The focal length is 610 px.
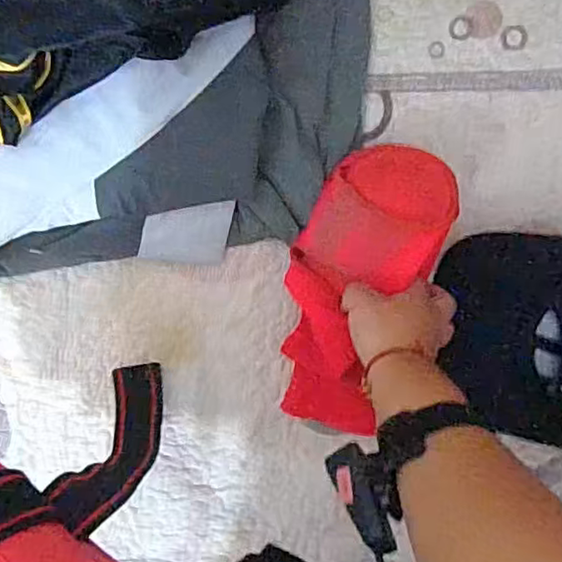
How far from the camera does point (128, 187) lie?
21.15 inches

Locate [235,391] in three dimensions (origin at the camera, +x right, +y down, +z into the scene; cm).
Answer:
(-4.9, 11.0, 62.2)

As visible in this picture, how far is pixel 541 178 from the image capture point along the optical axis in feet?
1.929

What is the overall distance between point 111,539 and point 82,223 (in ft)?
1.107

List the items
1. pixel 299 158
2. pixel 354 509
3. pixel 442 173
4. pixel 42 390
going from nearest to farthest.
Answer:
pixel 354 509 → pixel 442 173 → pixel 299 158 → pixel 42 390

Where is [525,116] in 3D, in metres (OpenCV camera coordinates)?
(0.222, -0.153, 0.580)

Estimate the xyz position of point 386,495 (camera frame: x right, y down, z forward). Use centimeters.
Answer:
(6.9, 14.3, 42.8)

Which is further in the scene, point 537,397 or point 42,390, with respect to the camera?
point 42,390

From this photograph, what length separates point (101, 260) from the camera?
587 millimetres

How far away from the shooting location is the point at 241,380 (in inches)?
24.43

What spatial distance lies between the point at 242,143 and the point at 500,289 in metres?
0.275

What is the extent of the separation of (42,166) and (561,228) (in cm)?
47.3

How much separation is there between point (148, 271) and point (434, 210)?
0.279 metres

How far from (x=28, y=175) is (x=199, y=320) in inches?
8.41

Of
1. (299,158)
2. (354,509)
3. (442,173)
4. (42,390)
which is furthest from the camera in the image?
(42,390)

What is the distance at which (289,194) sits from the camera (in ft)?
1.874

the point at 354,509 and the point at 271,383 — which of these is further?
the point at 271,383

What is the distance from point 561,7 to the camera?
0.568 metres

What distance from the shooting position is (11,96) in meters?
0.509

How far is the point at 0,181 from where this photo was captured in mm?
521

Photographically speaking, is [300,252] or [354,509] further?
[300,252]

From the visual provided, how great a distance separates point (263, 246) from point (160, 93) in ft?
0.572

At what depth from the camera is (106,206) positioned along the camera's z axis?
0.533 metres
